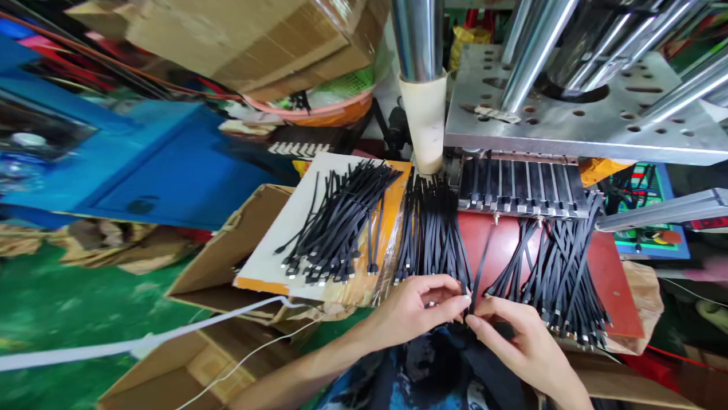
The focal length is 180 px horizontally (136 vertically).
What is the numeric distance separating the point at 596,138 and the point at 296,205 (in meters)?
0.515

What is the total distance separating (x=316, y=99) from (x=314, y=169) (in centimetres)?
26.3

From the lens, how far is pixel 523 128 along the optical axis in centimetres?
13.2

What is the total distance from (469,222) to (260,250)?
415 millimetres

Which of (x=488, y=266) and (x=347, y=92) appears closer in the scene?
(x=488, y=266)

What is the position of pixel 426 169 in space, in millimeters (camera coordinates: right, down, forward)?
(137, -104, 378)

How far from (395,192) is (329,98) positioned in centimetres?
42.0

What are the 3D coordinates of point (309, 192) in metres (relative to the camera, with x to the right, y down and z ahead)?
(-0.106, -0.036, 0.483)

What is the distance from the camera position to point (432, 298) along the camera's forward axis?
0.229 meters

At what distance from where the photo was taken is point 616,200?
241 millimetres

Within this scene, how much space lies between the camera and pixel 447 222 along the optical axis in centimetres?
33.3

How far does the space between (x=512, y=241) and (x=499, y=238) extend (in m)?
0.027

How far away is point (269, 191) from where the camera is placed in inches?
30.12

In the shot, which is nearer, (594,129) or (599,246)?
(594,129)

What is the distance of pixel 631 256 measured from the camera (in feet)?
0.905

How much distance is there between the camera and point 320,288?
0.367 meters

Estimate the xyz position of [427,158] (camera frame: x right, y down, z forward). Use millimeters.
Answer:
(127, -125, 345)

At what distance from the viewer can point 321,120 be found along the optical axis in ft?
1.935

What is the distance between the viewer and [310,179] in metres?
0.500

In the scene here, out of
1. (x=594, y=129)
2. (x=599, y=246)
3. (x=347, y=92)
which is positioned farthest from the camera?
(x=347, y=92)

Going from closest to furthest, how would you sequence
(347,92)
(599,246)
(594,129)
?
(594,129) < (599,246) < (347,92)

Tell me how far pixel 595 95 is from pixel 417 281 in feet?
1.301
